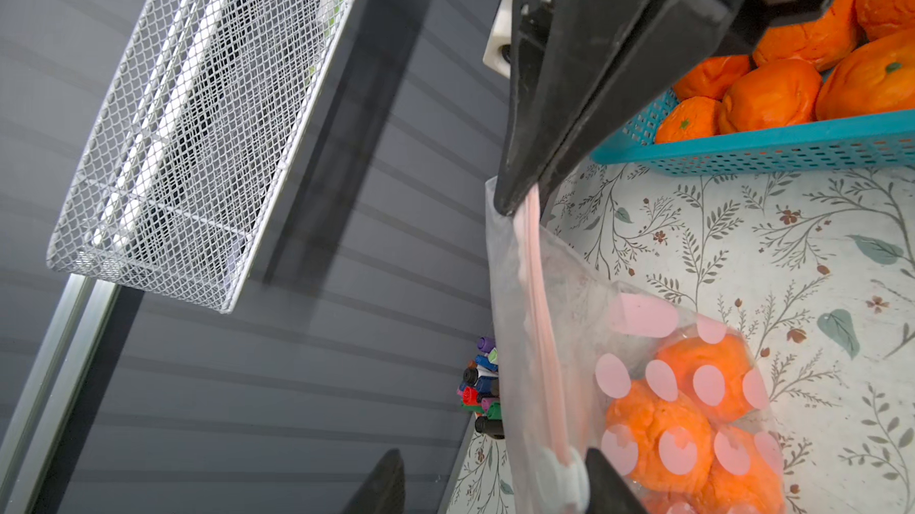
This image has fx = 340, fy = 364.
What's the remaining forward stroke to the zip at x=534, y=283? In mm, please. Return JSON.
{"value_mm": 33}

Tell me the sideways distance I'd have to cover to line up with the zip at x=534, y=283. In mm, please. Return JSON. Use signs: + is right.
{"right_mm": 14}

